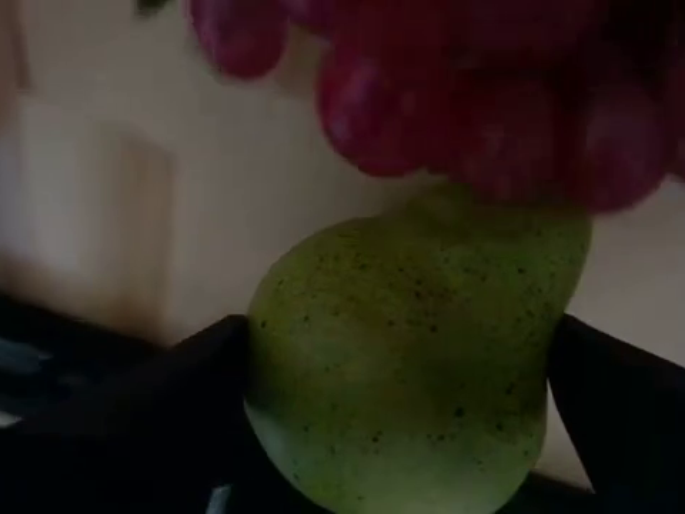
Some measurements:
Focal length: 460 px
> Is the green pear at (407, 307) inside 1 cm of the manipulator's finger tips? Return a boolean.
false
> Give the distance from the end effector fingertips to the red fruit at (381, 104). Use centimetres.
about 5.8 cm
